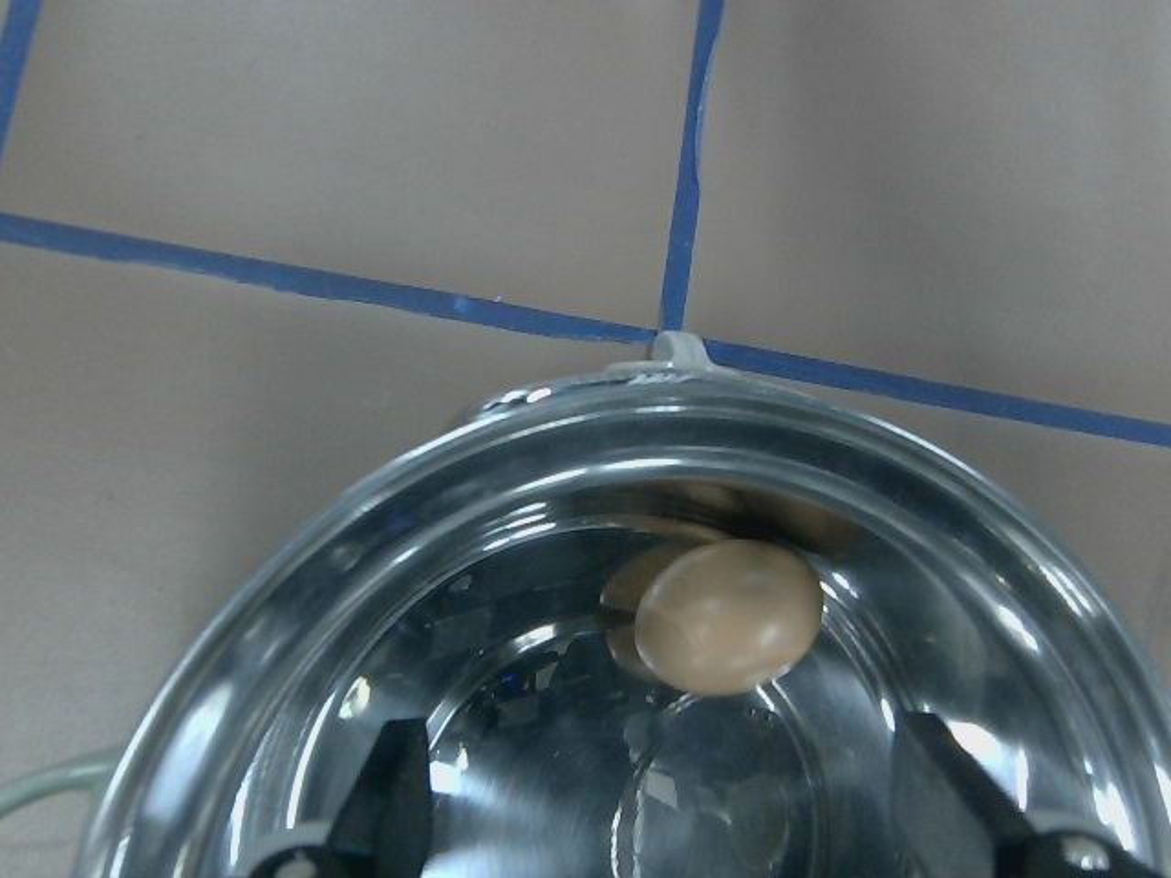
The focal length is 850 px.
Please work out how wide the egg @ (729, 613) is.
Around 5.2 centimetres

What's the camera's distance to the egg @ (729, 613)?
Around 23.1 centimetres

